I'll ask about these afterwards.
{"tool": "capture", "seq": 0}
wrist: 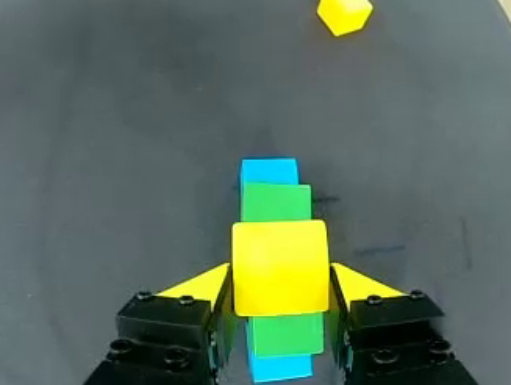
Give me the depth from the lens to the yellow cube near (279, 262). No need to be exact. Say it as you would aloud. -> Eleven centimetres.
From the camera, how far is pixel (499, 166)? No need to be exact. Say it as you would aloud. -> Twenty-three centimetres.
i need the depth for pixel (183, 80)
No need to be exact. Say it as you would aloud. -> Twenty-two centimetres.
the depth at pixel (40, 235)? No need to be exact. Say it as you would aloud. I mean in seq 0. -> Eighteen centimetres.
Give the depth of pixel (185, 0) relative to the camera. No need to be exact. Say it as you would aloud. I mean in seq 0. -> Twenty-four centimetres.
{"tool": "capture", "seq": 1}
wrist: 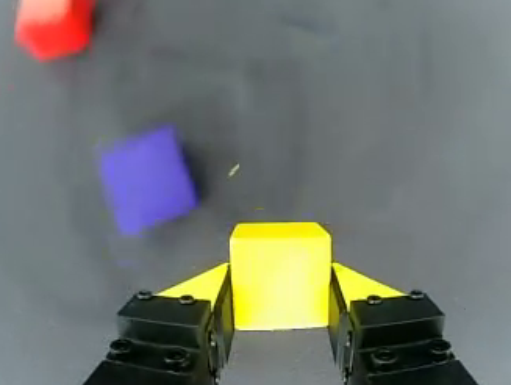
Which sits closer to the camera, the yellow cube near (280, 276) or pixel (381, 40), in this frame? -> The yellow cube near (280, 276).
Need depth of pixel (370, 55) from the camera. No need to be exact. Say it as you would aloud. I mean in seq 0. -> Twenty-four centimetres.
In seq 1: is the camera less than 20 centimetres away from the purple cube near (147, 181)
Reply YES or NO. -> YES.
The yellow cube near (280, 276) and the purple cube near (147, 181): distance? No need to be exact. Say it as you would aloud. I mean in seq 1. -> Six centimetres.
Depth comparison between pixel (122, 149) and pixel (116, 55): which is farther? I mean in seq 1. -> Pixel (116, 55).
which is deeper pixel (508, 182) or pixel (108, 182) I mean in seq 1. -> Pixel (508, 182).
